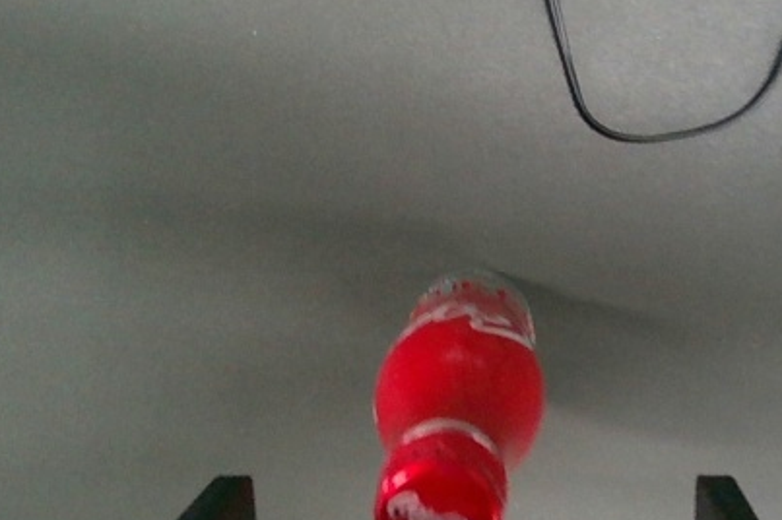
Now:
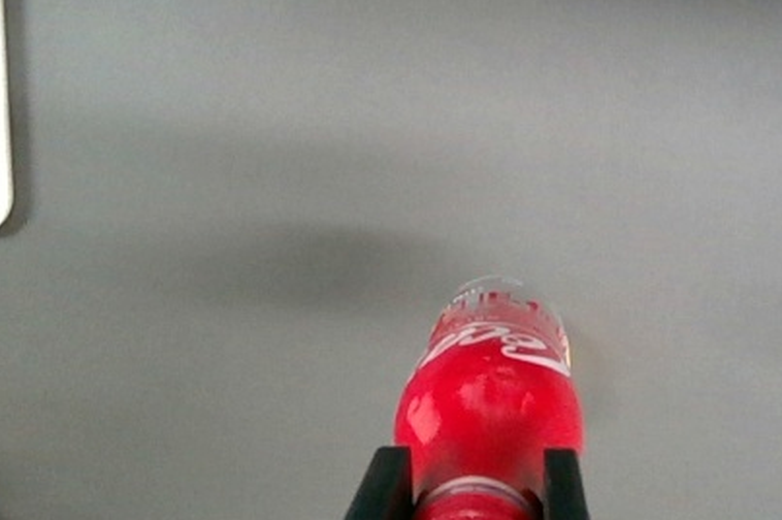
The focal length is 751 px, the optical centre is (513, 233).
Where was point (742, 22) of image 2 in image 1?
[756, 374]
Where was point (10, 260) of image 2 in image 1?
out of view
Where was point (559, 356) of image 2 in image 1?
moved
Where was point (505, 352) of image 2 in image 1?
moved
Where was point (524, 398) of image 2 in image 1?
moved
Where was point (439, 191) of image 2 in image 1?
out of view
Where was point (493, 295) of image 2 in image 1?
moved
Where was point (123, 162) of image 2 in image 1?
out of view
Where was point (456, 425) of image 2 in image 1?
moved
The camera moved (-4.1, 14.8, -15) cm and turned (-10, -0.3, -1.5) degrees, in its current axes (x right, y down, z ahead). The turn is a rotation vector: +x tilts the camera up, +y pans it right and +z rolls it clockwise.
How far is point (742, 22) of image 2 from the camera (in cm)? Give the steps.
In image 1: (756, 374)
Lens distortion: small
Corrected for the turn = (756, 374) rotated by (10, 0.3, 1.5) degrees = (754, 248)
Parallax in y = 248 - 22 = 226 px
Pixels from centre = 248 - 233 = 15 px
Depth = (focal length × move down - pixels from centre × move ahead) / parallax = (751 × 14.8 - 15 × (-15)) / 226 = (11114.8 - (-225)) / 226 = 11339.8 / 226 = 50.2 cm
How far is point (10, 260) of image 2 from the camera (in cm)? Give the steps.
In image 1: out of view, so can't triangulate
Depth ≈ 52.9 cm
